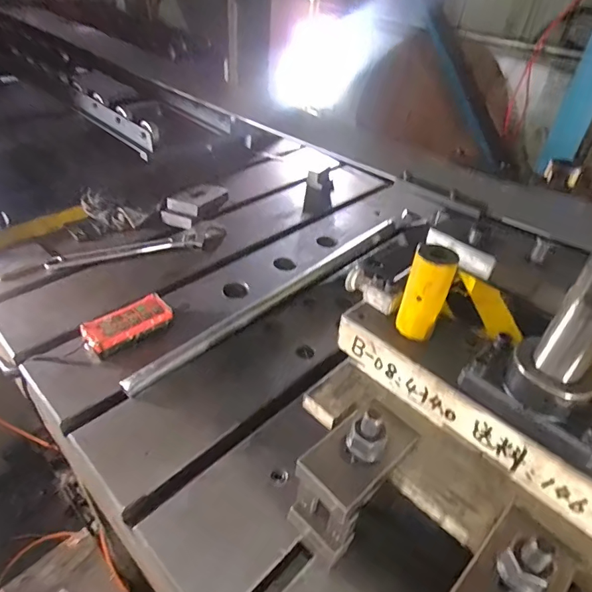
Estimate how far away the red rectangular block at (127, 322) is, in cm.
88.0
